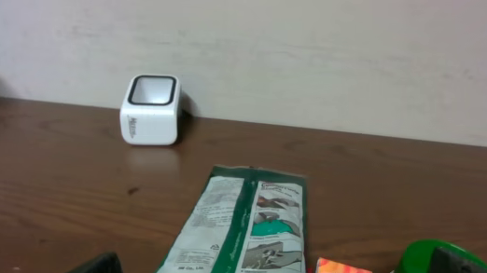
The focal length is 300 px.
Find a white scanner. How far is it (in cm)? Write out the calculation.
Location: (149, 110)
Endpoints: (120, 109), (180, 111)
Size in the image = √((180 − 120)² + (111 − 109)²) = 60 px
Actual size ≈ 9.2 cm
Depth = focal length × actual size / size in the image = 300 × 9.2 / 60 = 46.0 cm
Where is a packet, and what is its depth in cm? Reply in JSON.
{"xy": [240, 247], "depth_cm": 28.5}
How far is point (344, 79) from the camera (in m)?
0.57
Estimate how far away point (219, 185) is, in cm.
40.5
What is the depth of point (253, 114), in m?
0.62
